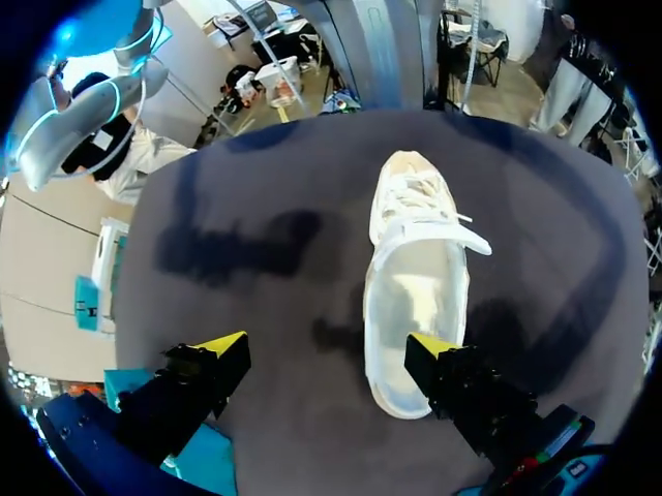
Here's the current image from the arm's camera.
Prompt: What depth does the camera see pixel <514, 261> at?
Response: 8.3 in

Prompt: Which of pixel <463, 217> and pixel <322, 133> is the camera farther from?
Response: pixel <322, 133>

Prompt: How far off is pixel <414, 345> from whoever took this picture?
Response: 3.6 in

